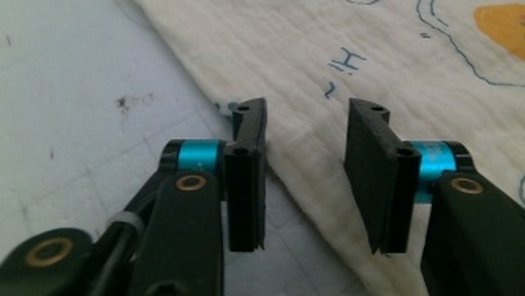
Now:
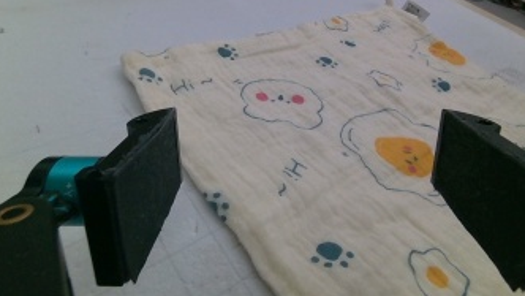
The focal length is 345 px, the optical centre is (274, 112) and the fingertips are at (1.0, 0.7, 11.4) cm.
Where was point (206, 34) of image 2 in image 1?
out of view
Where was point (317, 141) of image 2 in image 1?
[380, 20]
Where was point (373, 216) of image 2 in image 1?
[473, 120]
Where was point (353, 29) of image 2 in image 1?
out of view
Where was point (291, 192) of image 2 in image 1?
[344, 92]
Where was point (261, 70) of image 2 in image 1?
out of view
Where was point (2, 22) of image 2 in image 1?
out of view
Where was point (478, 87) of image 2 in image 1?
out of view
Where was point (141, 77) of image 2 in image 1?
out of view
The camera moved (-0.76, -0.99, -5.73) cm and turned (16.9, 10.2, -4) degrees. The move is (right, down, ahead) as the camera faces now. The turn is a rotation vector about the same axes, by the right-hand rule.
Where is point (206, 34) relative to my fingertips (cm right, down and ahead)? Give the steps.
Match in image 1: out of view, so can't triangulate
Depth ≈ 27.6 cm
Right of the camera = (x - centre x) * depth / focal length = (206 - 274) * 27.6 / 345 = -5.4 cm
Down from the camera = (y - centre y) * depth / focal length = (34 - 112) * 27.6 / 345 = -6.2 cm
Offset = (right, down, depth) - fingertips = (-5.4, -6.2, 27.6) - (1.0, 0.7, 11.4) = (-6.4, -6.9, 16.2) cm
Between the fingers? no
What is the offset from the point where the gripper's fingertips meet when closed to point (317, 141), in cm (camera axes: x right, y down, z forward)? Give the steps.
Match in image 1: (380, 20)
Lens distortion: small
With the camera's turn undone = (380, 20) rotated by (-16.9, -10.2, 4) degrees = (315, 130)
Parallax in y = 130 - 141 = -11 px
Pixels from centre = 130 - 112 = 18 px
Depth = (focal length * move down - pixels from centre * move ahead) / parallax = (345 * (-0.99) - 18 * (-5.73)) / (-11) = (-341.55 - (-103.14)) / (-11) = -238.41 / (-11) = 21.7 cm
Right of the camera = (x - centre x) * depth / focal length = (317 - 274) * 21.7 / 345 = 2.7 cm
Down from the camera = (y - centre y) * depth / focal length = (141 - 112) * 21.7 / 345 = 1.8 cm
Offset = (right, down, depth) - fingertips = (2.7, 1.8, 21.7) - (1.0, 0.7, 11.4) = (1.7, 1.1, 10.3) cm
Between the fingers? no
